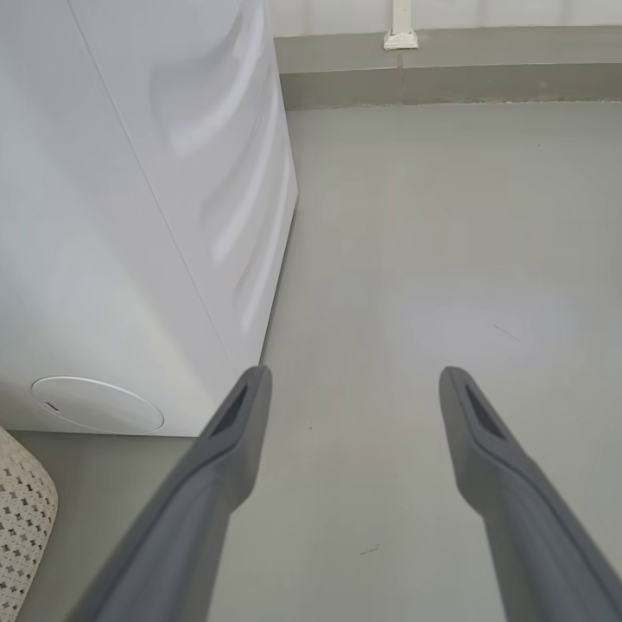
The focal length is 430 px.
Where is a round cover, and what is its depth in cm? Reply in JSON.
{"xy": [98, 404], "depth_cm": 34.9}
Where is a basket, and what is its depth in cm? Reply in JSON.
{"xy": [5, 509], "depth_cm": 30.3}
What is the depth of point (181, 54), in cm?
26.1
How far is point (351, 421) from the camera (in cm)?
41.4
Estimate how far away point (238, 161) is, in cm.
37.7
